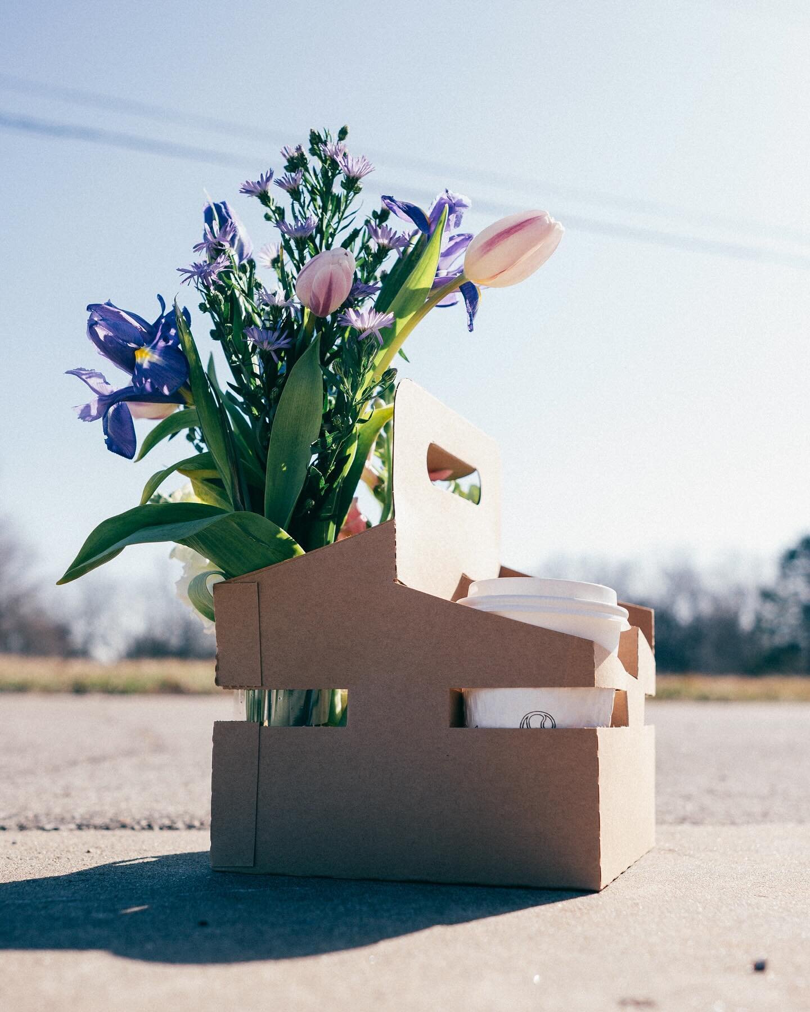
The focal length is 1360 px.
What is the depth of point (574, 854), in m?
0.70
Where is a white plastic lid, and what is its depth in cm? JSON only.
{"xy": [545, 604], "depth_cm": 72.2}
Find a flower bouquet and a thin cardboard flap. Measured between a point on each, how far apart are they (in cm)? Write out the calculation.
Flower bouquet: pixel (287, 374), depth ≈ 79.9 cm
Thin cardboard flap: pixel (431, 507), depth ≈ 79.3 cm
Offset in the image plane ≈ 11.5 cm
Depth offset = 79.9 − 79.3 = 0.6 cm
Straight-line distance = √(offset in the image plane² + depth offset²) = √(11.5² + 0.6²) = 11.5 cm
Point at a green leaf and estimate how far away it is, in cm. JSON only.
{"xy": [190, 531], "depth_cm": 72.2}
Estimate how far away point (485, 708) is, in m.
0.73
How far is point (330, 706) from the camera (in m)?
0.79
